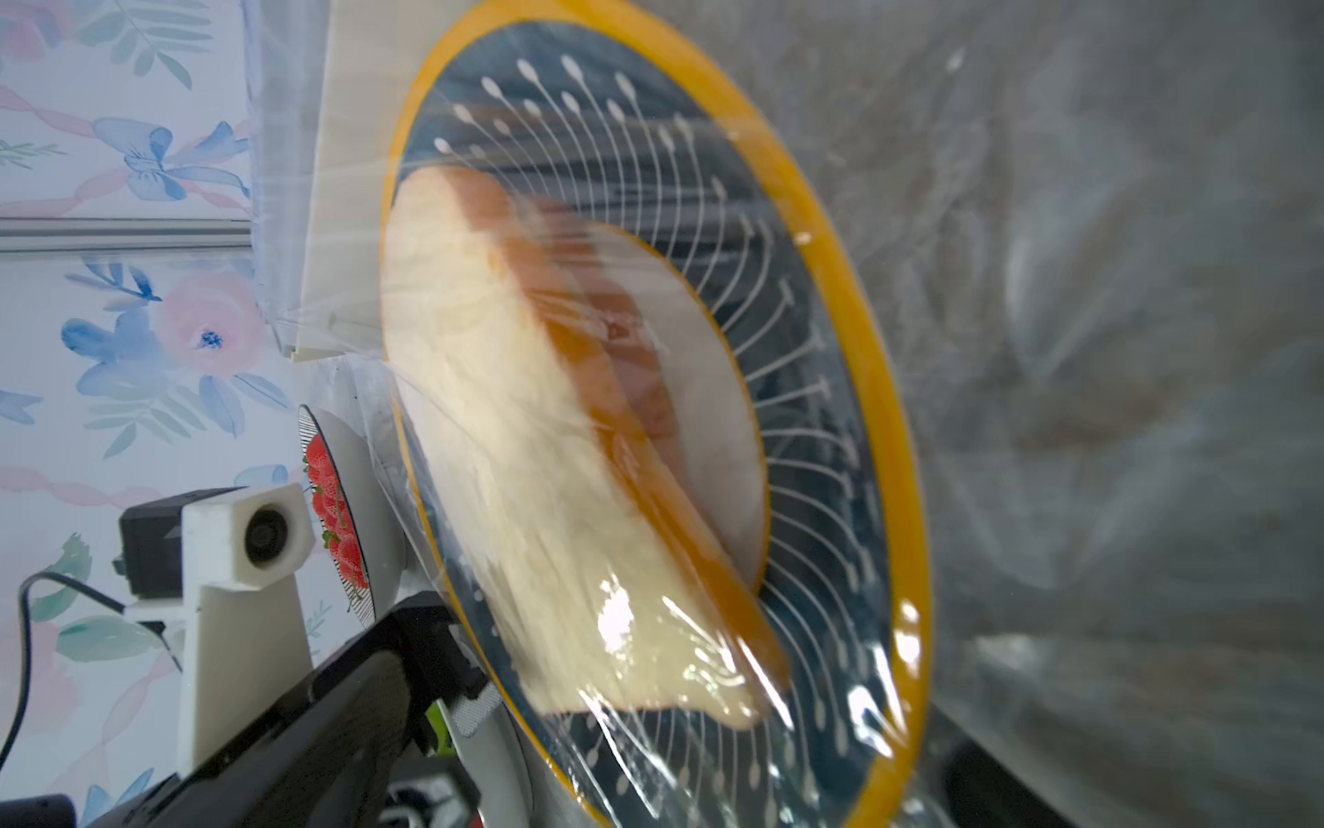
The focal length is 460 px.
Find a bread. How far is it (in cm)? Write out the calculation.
Position in the image: (632, 625)
Edges: (427, 168), (669, 707)
Size in pixels = sqrt((669 - 427)^2 + (707 - 168)^2) = 591 px
Physical size: about 13.8 cm
Distance = focal length * physical size / size in pixels = 460 * 13.8 / 591 = 10.7 cm
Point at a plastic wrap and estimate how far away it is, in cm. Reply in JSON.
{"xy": [1064, 170], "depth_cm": 6.5}
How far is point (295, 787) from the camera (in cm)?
6.7
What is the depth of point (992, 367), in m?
0.076
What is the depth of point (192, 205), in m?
0.622
